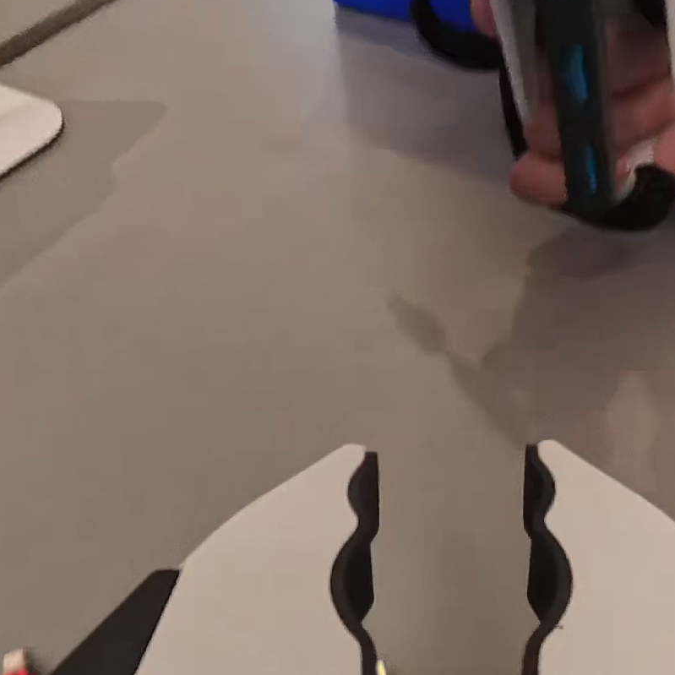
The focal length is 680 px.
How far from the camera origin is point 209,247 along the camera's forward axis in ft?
1.173

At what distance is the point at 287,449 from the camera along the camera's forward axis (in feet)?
0.866

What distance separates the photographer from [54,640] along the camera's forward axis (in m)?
0.224

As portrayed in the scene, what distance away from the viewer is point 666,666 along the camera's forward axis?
0.218ft

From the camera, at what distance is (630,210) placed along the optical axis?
26.6cm

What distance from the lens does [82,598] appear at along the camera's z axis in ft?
0.764

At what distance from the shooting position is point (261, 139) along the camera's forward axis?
0.417 m
